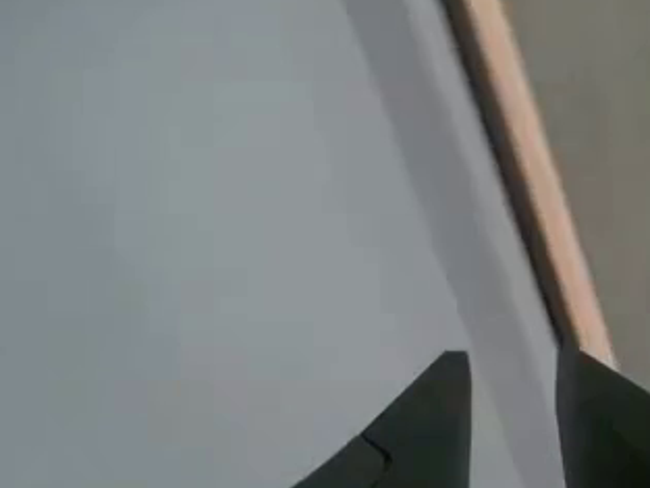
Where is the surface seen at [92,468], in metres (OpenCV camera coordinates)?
(-0.063, 0.062, 0.198)

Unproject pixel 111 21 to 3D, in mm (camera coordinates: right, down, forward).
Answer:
(-57, -61, 199)

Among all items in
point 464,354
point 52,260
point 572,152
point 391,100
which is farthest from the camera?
point 572,152

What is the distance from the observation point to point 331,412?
0.22m

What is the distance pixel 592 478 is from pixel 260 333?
0.14 metres

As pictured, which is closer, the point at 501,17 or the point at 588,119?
the point at 501,17

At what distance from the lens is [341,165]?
217 millimetres

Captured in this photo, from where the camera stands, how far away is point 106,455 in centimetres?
19.9

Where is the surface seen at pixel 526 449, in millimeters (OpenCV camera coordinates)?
(72, 73, 230)

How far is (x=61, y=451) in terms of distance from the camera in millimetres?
196

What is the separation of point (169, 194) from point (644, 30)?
132.7cm

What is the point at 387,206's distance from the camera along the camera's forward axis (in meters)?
0.22

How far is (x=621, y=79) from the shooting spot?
1.25 meters

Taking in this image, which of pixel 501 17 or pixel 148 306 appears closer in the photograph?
pixel 148 306

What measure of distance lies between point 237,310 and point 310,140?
0.06 m

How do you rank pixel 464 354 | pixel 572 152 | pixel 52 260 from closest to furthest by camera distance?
1. pixel 464 354
2. pixel 52 260
3. pixel 572 152

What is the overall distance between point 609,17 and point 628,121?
0.20 m

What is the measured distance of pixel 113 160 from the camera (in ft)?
0.65

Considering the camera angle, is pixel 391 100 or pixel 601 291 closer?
pixel 391 100

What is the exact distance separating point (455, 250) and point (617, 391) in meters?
0.14

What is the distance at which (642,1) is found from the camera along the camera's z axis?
4.141 feet

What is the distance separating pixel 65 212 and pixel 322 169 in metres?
0.07

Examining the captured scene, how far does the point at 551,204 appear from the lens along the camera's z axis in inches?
9.17
